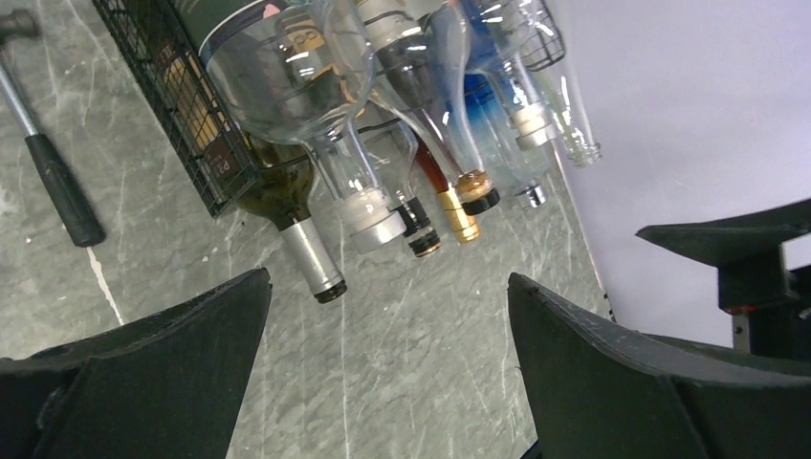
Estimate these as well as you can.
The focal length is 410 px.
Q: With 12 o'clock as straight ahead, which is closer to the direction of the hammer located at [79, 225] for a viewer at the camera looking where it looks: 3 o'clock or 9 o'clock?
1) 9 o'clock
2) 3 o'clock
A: 1) 9 o'clock
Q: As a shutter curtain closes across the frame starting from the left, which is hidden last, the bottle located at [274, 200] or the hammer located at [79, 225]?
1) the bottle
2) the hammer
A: 1) the bottle
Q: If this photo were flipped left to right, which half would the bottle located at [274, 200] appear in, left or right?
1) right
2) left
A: 1) right
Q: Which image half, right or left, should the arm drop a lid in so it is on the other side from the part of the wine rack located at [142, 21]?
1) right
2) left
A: 1) right
